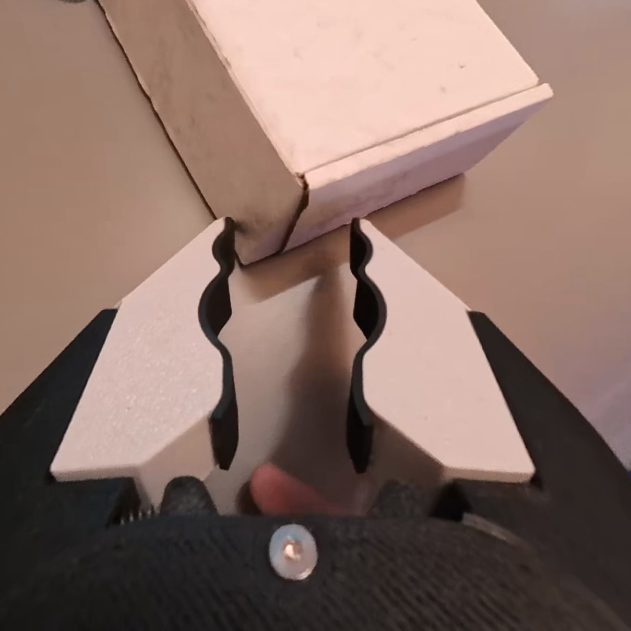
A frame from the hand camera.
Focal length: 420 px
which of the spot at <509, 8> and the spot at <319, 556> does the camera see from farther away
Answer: The spot at <509, 8>
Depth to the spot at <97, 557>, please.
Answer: 52mm
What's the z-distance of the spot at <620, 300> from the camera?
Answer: 200mm
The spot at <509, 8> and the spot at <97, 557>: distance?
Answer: 313mm
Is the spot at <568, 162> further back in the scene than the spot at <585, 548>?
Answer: Yep
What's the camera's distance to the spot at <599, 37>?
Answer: 246mm
